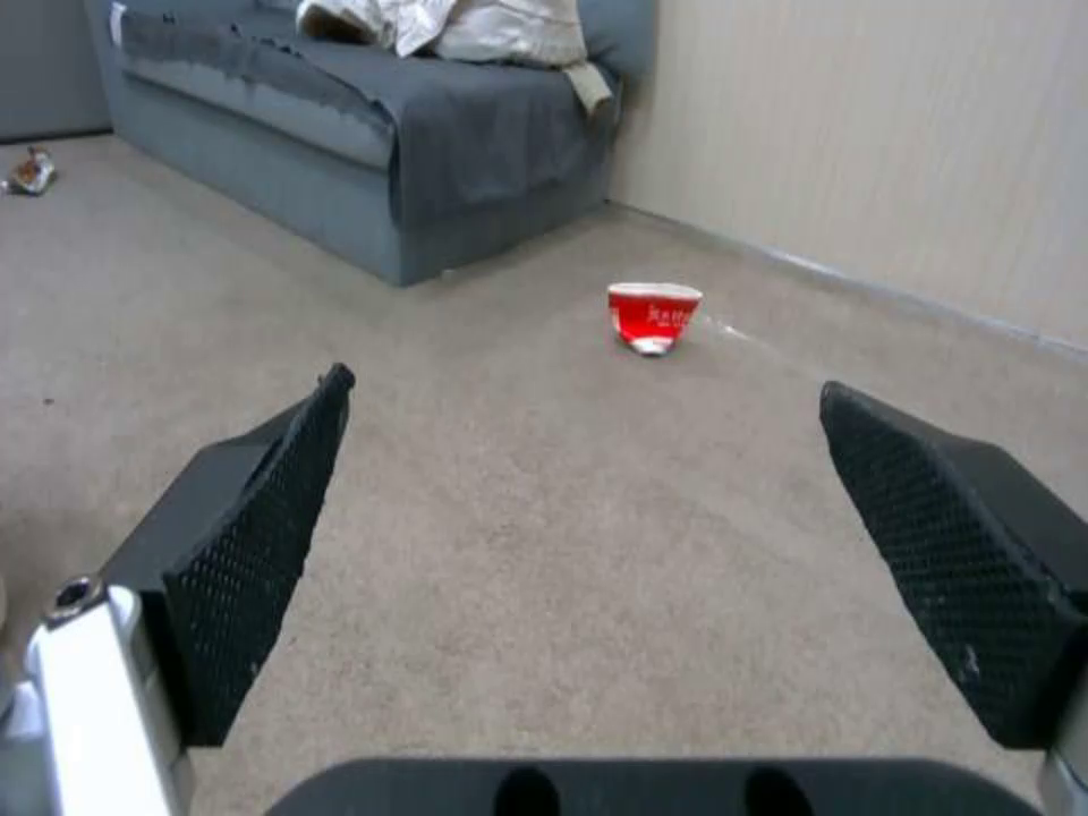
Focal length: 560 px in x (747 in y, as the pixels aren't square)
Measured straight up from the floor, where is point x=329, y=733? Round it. Roughly 0.00 meters
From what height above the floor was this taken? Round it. Roughly 0.37 meters
